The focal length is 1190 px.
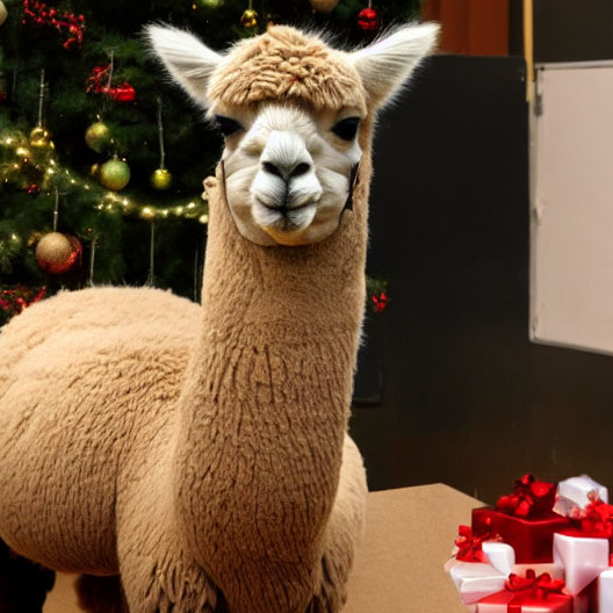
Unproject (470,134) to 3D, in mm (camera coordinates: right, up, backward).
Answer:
(508, 533, -3669)

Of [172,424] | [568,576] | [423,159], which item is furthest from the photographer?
[423,159]

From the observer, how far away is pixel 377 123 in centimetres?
346

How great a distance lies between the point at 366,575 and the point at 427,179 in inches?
57.3

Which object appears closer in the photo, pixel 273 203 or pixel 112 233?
pixel 273 203

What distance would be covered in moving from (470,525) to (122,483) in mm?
1618

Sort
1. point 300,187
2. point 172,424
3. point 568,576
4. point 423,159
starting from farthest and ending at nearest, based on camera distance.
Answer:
point 423,159 > point 568,576 > point 172,424 > point 300,187

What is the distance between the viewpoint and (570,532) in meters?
3.10

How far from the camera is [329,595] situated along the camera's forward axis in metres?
1.63

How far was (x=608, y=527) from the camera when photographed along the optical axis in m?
3.06

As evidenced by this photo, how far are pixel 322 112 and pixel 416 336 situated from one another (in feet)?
7.70

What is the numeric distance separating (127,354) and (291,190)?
0.60m

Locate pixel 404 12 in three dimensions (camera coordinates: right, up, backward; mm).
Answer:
(277, 831, -3340)

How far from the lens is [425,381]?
3.72 metres

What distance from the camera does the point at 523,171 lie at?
383 cm

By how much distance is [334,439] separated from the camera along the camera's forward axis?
1.47m

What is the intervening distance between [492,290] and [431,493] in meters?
1.10

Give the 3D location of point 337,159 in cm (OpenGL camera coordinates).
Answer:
(4, 17, -140)

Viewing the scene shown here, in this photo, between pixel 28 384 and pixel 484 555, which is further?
pixel 484 555

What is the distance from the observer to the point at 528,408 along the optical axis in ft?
12.9

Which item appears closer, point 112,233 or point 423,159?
point 112,233

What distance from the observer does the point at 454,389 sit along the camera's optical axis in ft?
12.4

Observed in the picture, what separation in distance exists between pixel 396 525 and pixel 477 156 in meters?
1.43
